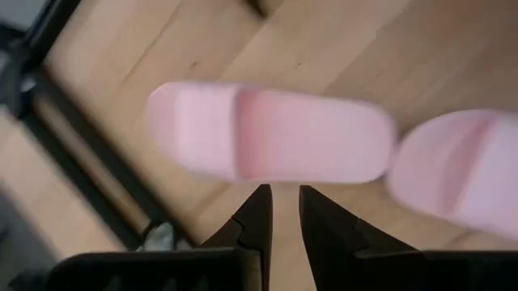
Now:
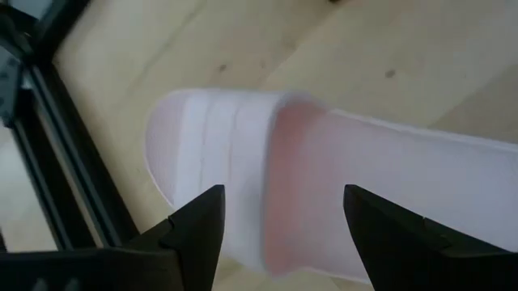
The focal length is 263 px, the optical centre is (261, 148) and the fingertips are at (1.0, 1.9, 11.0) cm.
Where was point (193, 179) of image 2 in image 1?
[191, 146]
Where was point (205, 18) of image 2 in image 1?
[178, 28]
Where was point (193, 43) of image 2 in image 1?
[171, 46]
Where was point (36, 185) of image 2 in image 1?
[56, 162]
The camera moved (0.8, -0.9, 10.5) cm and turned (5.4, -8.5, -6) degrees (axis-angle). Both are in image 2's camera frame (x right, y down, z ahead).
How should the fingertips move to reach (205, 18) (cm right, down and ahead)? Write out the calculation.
Match in image 1: (178, 28)
Lens distortion: small
With the camera's turn undone = (178, 28) rotated by (-5.4, 8.5, 6) degrees = (232, 54)
Disparity in y = 54 − 18 = 36 px
Pixels from centre = 54 − 148 = -94 px
Depth = (focal length × move down − pixels from centre × move ahead) / disparity = (263 × (-0.9) − (-94) × 10.5) / 36 = (-236.7 − (-987)) / 36 = 750.3 / 36 = 20.8 cm
Right of the camera = (x − centre x) × depth / focal length = (205 − 261) × 20.8 / 263 = -4.4 cm
Down from the camera = (y − centre y) × depth / focal length = (18 − 148) × 20.8 / 263 = -10.3 cm
Offset = (right, down, depth) − fingertips = (-4.4, -10.3, 20.8) − (1.0, 1.9, 11.0) = (-5.4, -12.2, 9.8) cm
Is that point where the fingertips would close? no
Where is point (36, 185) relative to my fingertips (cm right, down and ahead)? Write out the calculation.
Match in image 1: (56, 162)
Lens distortion: small
With the camera's turn undone = (56, 162) rotated by (-5.4, 8.5, 6) degrees = (110, 167)
Disparity in x = 110 − 36 = 74 px
Pixels from centre = 110 − 261 = -151 px
Depth = (focal length × move right − pixels from centre × move ahead) / disparity = (263 × 0.8 − (-151) × 10.5) / 74 = (210.4 − (-1585.5)) / 74 = 1795.9 / 74 = 24.3 cm
Right of the camera ≈ -21.1 cm
Down from the camera ≈ 3.5 cm
Offset = (right, down, depth) − fingertips = (-21.1, 3.5, 24.3) − (1.0, 1.9, 11.0) = (-22.1, 1.6, 13.3) cm
Is that point where the fingertips would close? no
